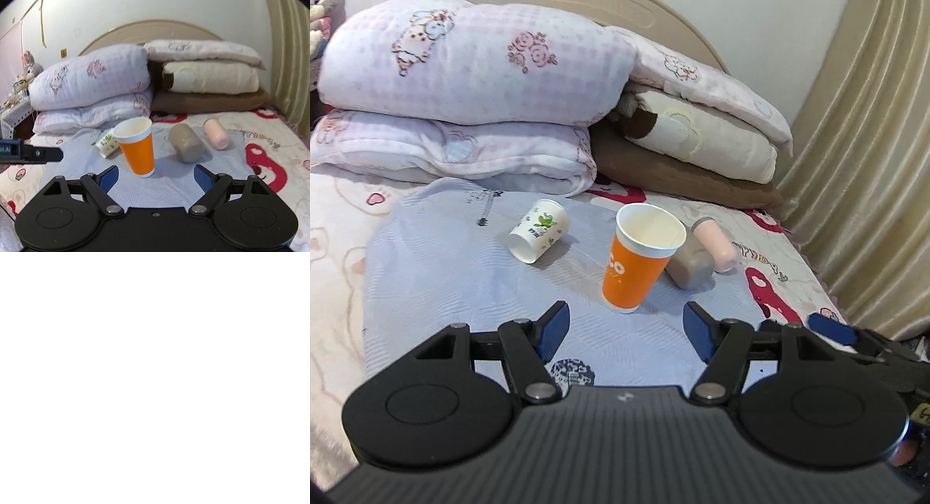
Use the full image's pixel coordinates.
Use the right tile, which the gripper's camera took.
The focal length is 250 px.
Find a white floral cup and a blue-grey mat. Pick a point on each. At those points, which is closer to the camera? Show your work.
White floral cup: at (539, 235), depth ≈ 36.6 cm
Blue-grey mat: at (445, 279), depth ≈ 27.7 cm
Depths: 27.7 < 36.6
Closer to the camera: blue-grey mat
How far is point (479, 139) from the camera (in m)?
0.42
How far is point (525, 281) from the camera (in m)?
0.33
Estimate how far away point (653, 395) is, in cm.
5.6
